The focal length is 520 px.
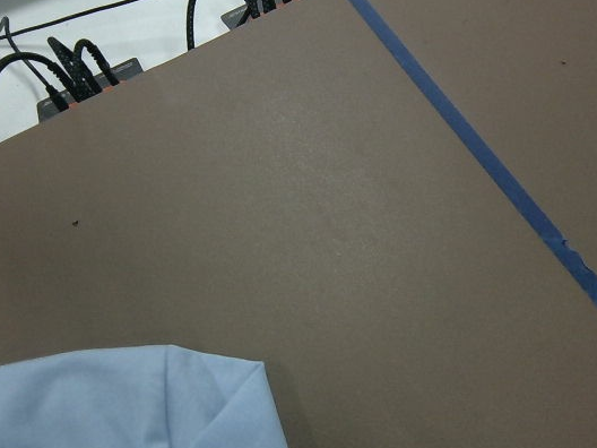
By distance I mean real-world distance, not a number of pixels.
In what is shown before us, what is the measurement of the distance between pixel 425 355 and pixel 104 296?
16.7 centimetres

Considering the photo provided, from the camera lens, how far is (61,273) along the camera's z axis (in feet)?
0.941

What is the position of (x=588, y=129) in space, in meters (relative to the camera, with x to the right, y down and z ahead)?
(0.161, -0.053, 0.286)

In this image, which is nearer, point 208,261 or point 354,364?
point 354,364

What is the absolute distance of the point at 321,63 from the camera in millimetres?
328

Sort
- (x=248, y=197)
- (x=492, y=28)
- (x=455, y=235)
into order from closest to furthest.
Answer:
(x=455, y=235), (x=248, y=197), (x=492, y=28)

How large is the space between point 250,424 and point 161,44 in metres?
0.369

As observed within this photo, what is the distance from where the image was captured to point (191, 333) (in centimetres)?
26.4

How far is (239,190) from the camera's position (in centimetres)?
29.6

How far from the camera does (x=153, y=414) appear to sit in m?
0.244

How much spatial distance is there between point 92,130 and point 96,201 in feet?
0.166

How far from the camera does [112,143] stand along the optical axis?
0.320 meters

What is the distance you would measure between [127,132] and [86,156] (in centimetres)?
2.8

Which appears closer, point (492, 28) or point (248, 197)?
point (248, 197)

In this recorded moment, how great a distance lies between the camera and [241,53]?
1.113ft

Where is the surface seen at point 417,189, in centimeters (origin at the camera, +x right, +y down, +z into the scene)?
(6.5, -1.9, 28.3)

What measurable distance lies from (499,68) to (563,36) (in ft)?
0.154

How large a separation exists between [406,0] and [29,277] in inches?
11.15

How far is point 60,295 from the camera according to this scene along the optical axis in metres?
0.281

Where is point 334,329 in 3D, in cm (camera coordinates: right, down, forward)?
(1.8, 5.2, 25.6)

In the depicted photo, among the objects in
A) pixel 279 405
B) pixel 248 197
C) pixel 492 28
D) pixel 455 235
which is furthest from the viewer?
pixel 492 28

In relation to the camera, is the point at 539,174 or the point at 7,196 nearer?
the point at 539,174

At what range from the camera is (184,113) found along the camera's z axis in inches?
12.73
